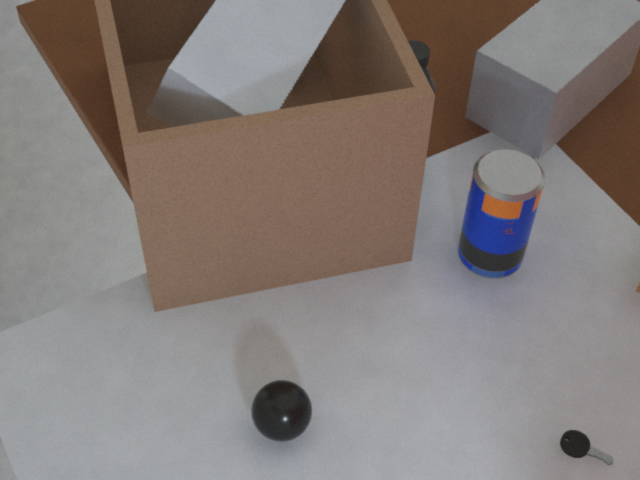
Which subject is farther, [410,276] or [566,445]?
[410,276]

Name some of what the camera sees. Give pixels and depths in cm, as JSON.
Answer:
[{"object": "box", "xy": [552, 69], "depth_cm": 102.7}, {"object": "can", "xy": [500, 213], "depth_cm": 89.1}]

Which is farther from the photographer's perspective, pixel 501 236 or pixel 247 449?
pixel 501 236

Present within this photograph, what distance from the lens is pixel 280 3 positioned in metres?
0.873

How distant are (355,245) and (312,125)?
17.3 cm

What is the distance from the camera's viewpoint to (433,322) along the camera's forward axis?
3.061ft

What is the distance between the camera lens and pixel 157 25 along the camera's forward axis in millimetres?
1133

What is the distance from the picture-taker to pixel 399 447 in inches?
33.33

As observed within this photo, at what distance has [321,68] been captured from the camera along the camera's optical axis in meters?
1.161

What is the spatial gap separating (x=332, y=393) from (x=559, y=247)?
11.49 inches

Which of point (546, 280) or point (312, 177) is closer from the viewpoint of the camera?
point (312, 177)

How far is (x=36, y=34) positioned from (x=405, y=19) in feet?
1.513

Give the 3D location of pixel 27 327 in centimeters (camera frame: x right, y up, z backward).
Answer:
(-27.6, -8.3, -92.1)

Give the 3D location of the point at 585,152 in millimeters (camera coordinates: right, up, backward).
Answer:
(296, 98, -1088)

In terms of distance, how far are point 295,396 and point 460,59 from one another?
54.4 cm

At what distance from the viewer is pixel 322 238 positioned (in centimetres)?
91.8

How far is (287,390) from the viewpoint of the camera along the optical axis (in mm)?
822

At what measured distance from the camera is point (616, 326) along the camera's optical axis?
934 mm
